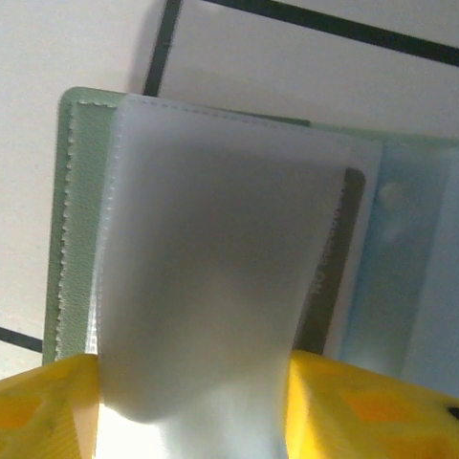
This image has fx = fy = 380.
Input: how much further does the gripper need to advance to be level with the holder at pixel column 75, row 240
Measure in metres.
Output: 0.014 m
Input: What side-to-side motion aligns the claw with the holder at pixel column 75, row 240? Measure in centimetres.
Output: left: 2.8 cm
